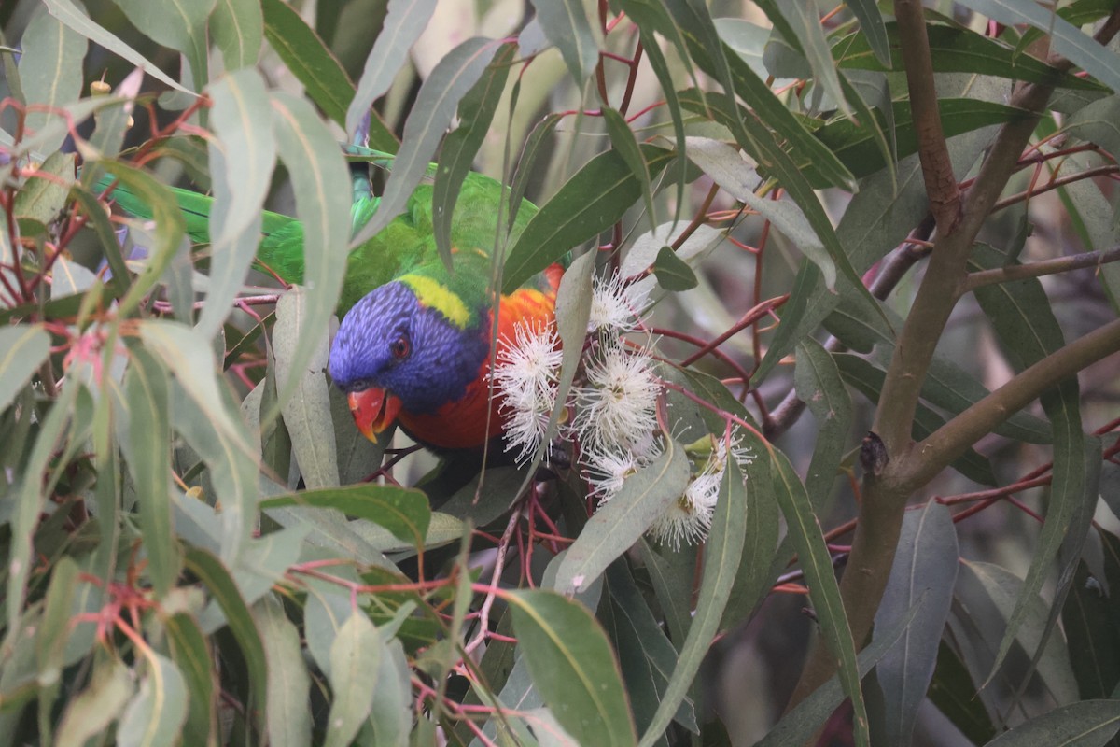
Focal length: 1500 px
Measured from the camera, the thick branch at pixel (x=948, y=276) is 59.2 cm away.
